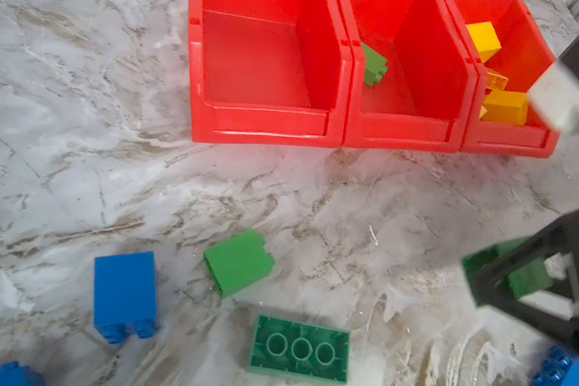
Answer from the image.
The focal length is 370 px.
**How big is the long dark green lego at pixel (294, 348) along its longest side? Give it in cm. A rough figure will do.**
around 6 cm

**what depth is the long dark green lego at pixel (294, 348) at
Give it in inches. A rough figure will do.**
around 10 in

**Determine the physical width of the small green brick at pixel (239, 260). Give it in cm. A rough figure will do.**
around 4 cm

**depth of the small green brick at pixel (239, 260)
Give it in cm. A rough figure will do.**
around 26 cm

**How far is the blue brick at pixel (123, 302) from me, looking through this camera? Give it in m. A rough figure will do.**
around 0.21 m

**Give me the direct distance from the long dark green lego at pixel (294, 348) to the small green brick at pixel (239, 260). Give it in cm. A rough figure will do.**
around 7 cm

